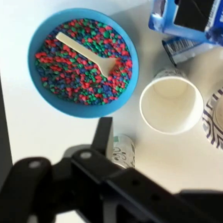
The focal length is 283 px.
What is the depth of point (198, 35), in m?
0.426
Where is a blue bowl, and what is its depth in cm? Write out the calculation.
Location: (82, 111)
Endpoints: (27, 63), (138, 63)
Apparent span = 138 - 27 = 111 px
Physical span ≈ 17.5 cm
Depth = focal length · physical span / apparent span = 283 · 17.5 / 111 = 44.6 cm
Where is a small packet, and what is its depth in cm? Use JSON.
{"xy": [184, 49], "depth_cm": 46.9}
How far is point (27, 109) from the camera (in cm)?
53.9
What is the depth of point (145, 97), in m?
0.421
